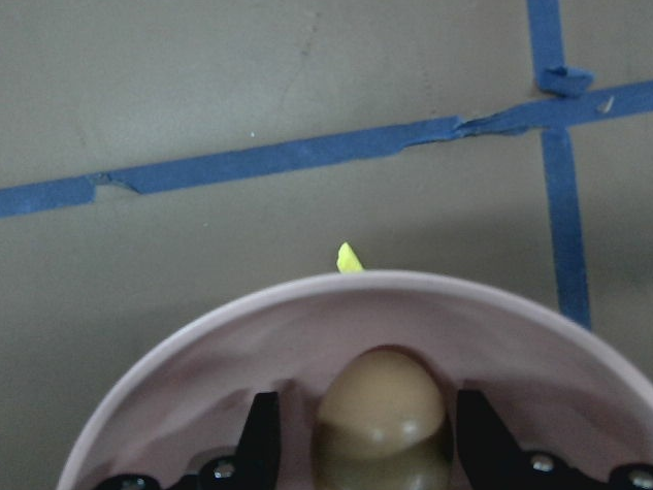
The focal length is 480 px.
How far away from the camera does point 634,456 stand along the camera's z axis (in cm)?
11.7

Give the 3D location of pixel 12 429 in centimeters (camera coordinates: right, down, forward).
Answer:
(-11.9, 7.0, 18.1)

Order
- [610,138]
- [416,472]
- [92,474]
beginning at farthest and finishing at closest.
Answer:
[610,138] > [416,472] > [92,474]

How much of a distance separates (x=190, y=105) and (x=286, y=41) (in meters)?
0.04

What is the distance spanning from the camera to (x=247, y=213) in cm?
16.4

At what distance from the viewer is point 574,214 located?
0.517 ft

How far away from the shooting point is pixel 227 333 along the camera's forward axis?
132 mm

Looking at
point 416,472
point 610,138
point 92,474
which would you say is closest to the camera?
point 92,474

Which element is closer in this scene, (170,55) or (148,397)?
(148,397)

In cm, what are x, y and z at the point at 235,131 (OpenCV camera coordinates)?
(-3.1, -3.8, 16.2)

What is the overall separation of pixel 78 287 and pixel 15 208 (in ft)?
0.12

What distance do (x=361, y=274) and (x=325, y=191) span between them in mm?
31

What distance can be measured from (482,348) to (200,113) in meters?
0.12

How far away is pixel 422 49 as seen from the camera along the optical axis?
15.5cm

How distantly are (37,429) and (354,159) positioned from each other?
15.5cm

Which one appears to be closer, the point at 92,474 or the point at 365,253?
the point at 92,474

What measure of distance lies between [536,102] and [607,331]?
0.266 feet

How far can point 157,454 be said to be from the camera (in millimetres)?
130

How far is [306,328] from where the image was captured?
0.15 m

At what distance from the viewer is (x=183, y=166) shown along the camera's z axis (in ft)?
0.54

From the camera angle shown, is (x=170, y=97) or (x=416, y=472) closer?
(x=416, y=472)

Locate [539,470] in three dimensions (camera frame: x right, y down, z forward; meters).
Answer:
(0.047, 0.050, 0.106)

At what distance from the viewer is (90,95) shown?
16.4 cm
